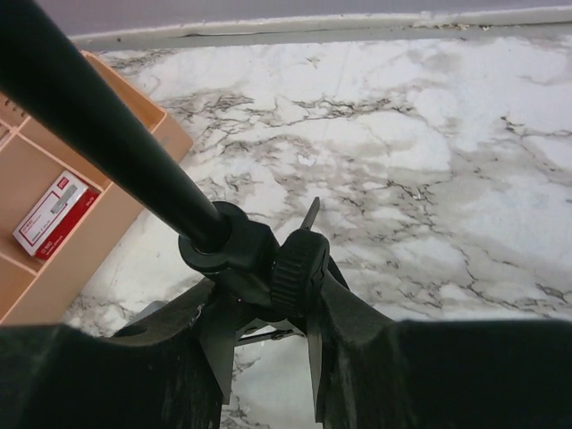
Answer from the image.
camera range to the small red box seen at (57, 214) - 11.1 in
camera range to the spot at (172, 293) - 10.6 in
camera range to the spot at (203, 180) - 12.0 in
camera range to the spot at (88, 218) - 10.8 in
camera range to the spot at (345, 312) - 3.3 in
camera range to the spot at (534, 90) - 9.8 in
